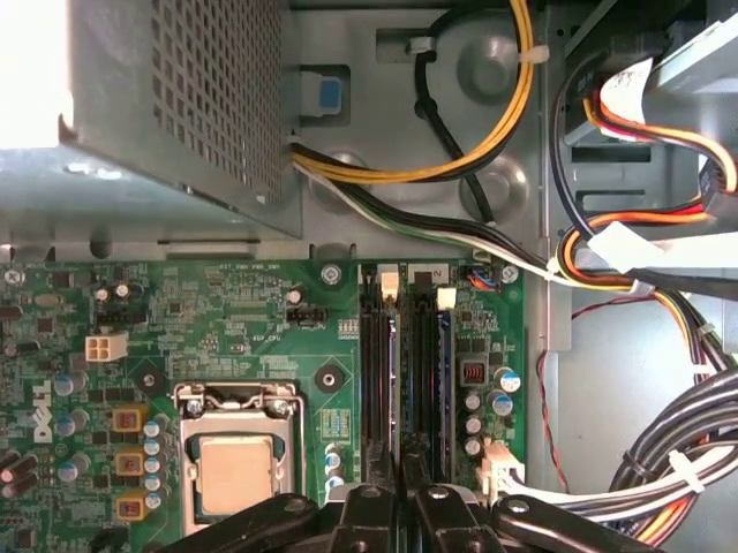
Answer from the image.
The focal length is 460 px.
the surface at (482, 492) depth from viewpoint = 0.174 m
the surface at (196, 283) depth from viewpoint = 0.189 m
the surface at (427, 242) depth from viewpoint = 0.192 m
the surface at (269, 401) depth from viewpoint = 0.187 m
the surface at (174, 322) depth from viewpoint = 0.189 m
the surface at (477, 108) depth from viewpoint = 0.195 m
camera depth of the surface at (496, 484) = 0.166 m
